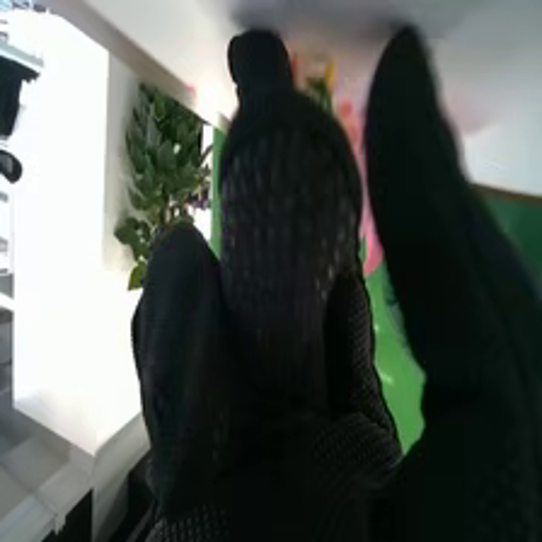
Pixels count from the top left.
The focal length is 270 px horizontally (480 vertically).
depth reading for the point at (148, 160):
2.67 metres
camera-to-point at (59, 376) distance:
2.79 metres
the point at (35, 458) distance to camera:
2.70 metres
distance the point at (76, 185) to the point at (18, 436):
1.59 metres
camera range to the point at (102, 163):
2.57 metres
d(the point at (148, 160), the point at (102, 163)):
0.41 metres
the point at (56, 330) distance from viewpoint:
2.75 metres
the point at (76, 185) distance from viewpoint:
2.63 metres
